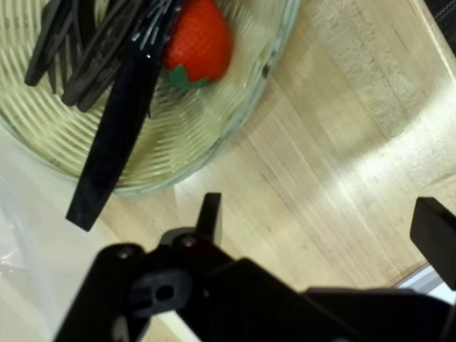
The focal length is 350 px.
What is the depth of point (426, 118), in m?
0.207
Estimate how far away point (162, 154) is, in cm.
21.3
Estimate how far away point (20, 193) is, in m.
0.276
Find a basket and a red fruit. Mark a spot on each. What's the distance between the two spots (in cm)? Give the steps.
Basket: at (199, 117), depth ≈ 20.7 cm
Red fruit: at (199, 49), depth ≈ 17.7 cm
Difference across the image ≈ 3.0 cm
Depth difference = 20.7 - 17.7 = 3.0 cm
Straight-line distance = √(difference across the image² + depth difference²) = √(3.0² + 3.0²) = 4.2 cm
